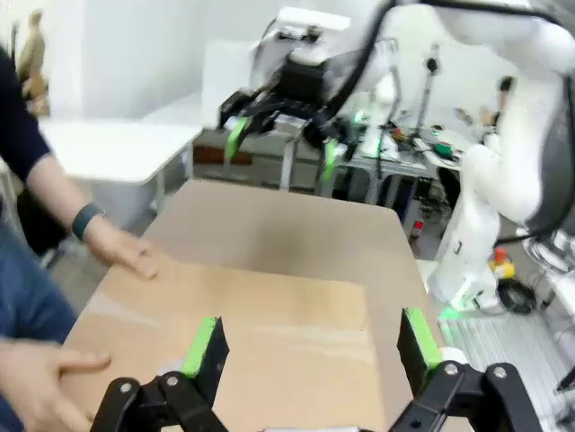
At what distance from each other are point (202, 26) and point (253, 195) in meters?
2.651

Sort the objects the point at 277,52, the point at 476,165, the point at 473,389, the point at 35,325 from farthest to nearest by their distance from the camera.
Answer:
the point at 476,165
the point at 35,325
the point at 277,52
the point at 473,389

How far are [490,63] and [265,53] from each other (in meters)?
3.203

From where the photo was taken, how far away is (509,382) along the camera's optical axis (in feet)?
0.259

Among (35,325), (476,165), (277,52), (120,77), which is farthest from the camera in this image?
(120,77)

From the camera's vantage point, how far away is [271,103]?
1.094 ft

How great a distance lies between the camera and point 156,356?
0.980 ft

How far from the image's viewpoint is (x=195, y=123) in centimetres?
182.0

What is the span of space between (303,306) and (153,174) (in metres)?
0.723

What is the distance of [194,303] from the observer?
368 mm

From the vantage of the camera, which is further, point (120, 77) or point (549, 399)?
point (120, 77)

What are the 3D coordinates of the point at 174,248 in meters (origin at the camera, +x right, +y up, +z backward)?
(-0.238, -0.033, -0.617)

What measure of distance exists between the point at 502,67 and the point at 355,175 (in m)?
2.215

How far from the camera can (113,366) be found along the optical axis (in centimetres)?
27.7

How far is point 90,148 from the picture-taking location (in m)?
1.033

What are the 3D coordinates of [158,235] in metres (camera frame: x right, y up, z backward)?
(-0.287, -0.007, -0.647)

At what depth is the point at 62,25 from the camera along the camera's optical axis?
121.4 centimetres

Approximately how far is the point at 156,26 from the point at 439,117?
102.80 inches

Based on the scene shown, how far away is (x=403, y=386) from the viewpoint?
418 mm

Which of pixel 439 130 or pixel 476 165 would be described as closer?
pixel 476 165

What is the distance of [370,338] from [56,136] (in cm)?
147.2

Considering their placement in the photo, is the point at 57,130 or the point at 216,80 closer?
the point at 57,130

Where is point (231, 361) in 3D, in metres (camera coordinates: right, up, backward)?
(-0.065, -0.133, -0.314)
